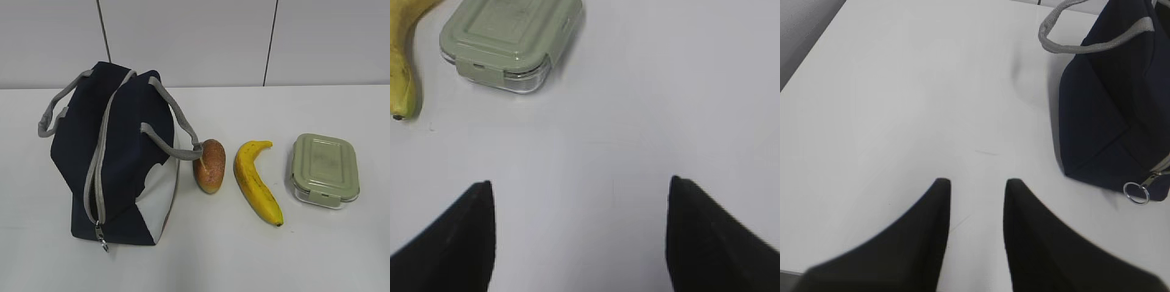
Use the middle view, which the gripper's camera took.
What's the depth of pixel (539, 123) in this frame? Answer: about 40.7 centimetres
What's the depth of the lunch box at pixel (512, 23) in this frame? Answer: about 39.5 centimetres
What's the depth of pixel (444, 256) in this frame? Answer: about 8.4 centimetres
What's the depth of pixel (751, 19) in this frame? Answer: about 47.1 centimetres
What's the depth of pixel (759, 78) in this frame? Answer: about 42.9 centimetres
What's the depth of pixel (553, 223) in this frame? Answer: about 35.7 centimetres
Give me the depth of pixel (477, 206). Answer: about 10.3 centimetres
